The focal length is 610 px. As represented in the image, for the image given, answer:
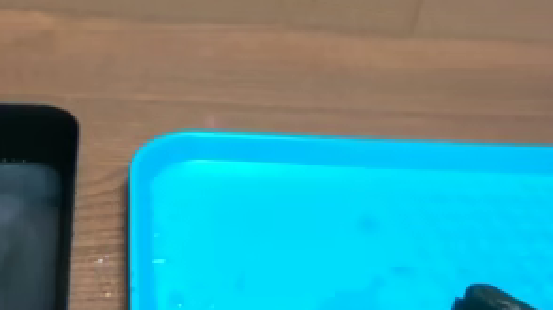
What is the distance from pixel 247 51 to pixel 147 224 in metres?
0.263

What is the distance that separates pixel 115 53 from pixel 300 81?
0.164 meters

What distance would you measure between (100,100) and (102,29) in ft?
0.444

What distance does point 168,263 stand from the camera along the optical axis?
32.8 centimetres

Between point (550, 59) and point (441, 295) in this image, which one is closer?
point (441, 295)

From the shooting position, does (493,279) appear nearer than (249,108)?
Yes

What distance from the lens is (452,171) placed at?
456 millimetres

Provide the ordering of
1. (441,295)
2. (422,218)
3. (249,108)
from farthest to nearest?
(249,108) > (422,218) > (441,295)

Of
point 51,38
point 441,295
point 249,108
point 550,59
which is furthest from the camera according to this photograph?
point 550,59

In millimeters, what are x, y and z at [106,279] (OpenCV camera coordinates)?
(-88, 64, 312)

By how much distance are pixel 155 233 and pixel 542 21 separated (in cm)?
53.1

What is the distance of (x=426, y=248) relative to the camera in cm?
38.2

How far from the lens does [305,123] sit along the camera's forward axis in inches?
19.02

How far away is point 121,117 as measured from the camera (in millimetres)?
440

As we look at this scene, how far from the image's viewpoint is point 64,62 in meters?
0.492

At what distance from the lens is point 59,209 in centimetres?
34.0

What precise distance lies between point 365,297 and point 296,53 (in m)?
0.301

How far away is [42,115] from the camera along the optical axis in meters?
0.348

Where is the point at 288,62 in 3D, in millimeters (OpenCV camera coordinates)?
(10, -84, 564)

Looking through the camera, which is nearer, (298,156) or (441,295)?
(441,295)

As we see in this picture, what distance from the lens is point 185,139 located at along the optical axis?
1.322 feet

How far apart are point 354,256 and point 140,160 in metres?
0.136

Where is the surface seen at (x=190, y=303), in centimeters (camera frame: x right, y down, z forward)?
(-4.4, 7.4, 31.0)
